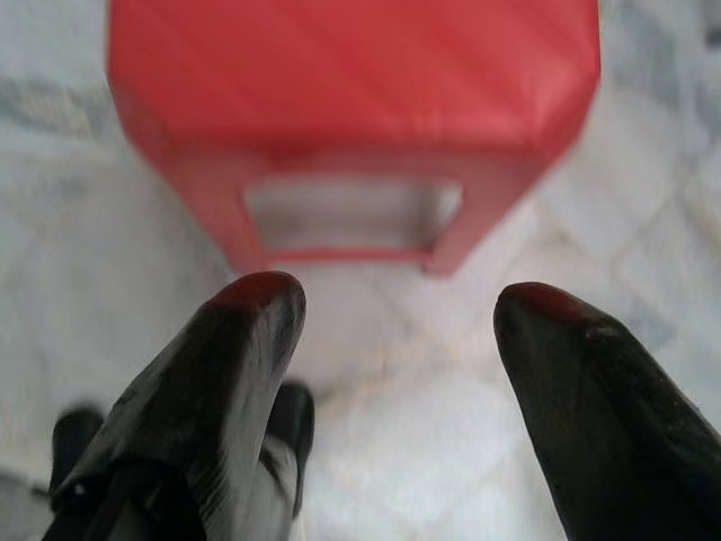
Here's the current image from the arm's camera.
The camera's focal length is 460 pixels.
Tell me the distance between the camera and the surface at (x=380, y=330).
(a) 39.0 cm
(b) 23.5 cm
(c) 64.8 cm
(d) 107.6 cm
(c)

Is the camera more than 40 cm away from the surface at (x=575, y=247)?
(a) Yes
(b) No
(a)

Estimate depth: the surface at (x=118, y=27).
(a) 48.2 cm
(b) 205.7 cm
(c) 23.4 cm
(d) 99.6 cm
(c)

What distance is there between the surface at (x=575, y=247) and the surface at (x=380, y=330)?
(a) 10.8 cm
(b) 31.9 cm
(c) 18.5 cm
(d) 6.3 cm
(b)

Find the difference in distance from the camera, the surface at (x=699, y=94) versus the surface at (x=555, y=149).
(a) 23.2 cm
(b) 46.8 cm
(b)

Find the real distance, not the image one, between the surface at (x=699, y=94) and the surface at (x=367, y=98).
(a) 75.4 cm
(b) 46.5 cm
(a)

Depth to the surface at (x=203, y=166), please.
(a) 14.2 cm
(b) 42.5 cm
(c) 24.6 cm
(d) 73.5 cm
(c)

I want to know how far the surface at (x=367, y=98) is from the camera.
(a) 23.4 cm
(b) 16.4 cm
(c) 33.3 cm
(a)

